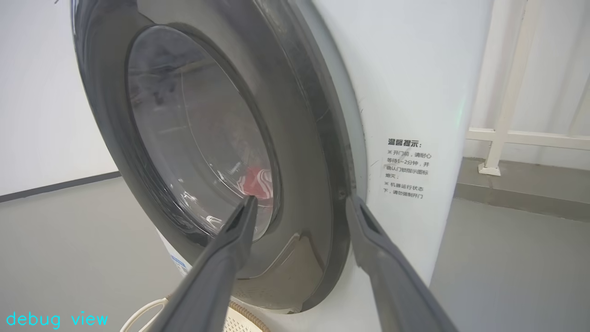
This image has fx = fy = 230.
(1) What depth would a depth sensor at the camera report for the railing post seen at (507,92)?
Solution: about 0.615 m
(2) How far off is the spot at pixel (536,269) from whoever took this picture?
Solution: about 0.504 m
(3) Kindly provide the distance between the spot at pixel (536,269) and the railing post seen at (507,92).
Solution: about 0.475 m
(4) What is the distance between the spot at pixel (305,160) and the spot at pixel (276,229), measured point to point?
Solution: about 0.083 m
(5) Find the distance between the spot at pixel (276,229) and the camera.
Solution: about 0.199 m
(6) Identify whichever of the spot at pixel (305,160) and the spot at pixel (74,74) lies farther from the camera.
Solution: the spot at pixel (74,74)
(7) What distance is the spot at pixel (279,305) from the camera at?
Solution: about 0.240 m
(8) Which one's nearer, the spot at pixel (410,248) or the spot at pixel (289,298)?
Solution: the spot at pixel (410,248)
